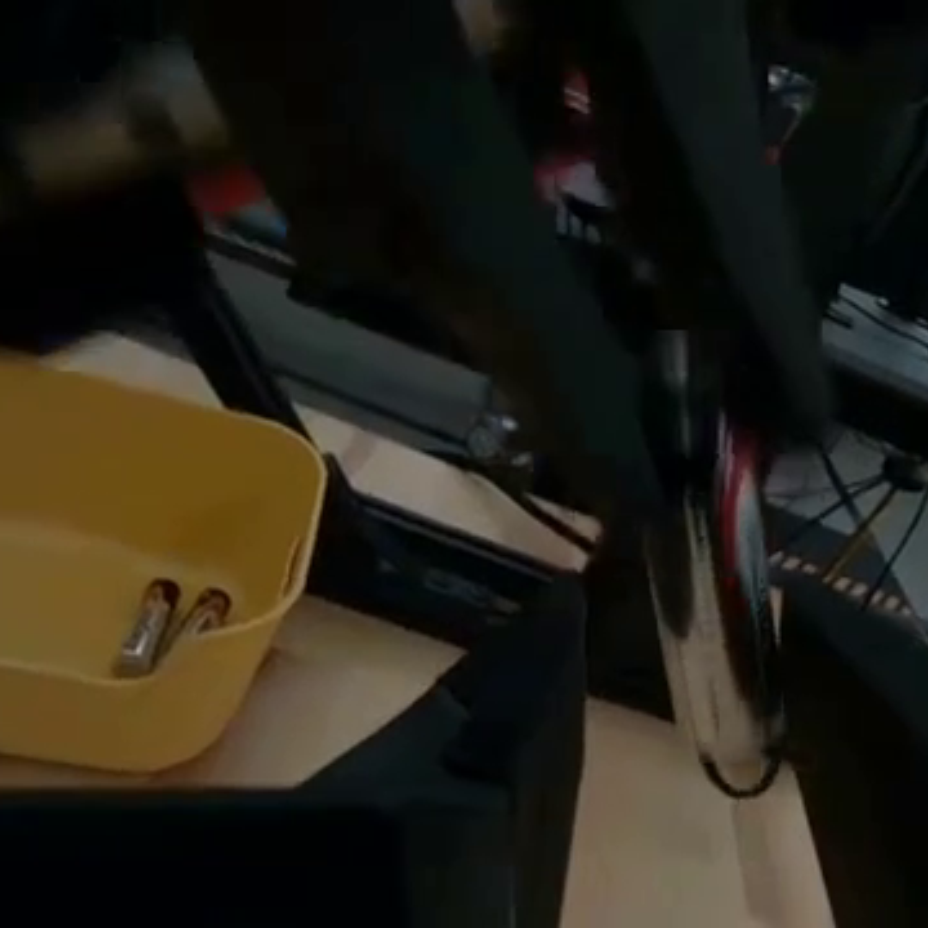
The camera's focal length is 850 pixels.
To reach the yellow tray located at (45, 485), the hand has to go left.
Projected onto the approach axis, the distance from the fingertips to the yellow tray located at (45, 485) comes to 24cm.
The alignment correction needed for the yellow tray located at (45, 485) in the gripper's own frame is 24cm left and 8cm down.
